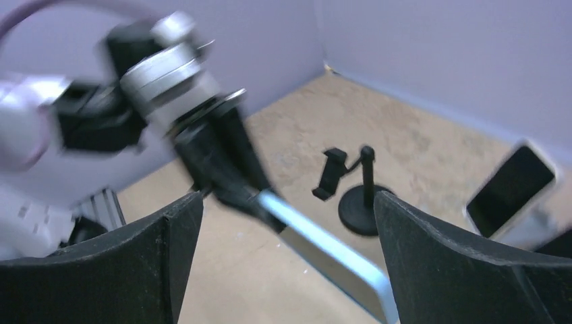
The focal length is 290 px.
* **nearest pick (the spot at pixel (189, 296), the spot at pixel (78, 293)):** The spot at pixel (78, 293).
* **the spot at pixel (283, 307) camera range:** 44.3cm.
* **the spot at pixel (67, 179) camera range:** 68.3cm.
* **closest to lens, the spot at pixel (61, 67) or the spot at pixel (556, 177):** The spot at pixel (556, 177).
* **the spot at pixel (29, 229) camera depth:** 39.1cm.
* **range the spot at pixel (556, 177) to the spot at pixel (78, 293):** 43.6cm.
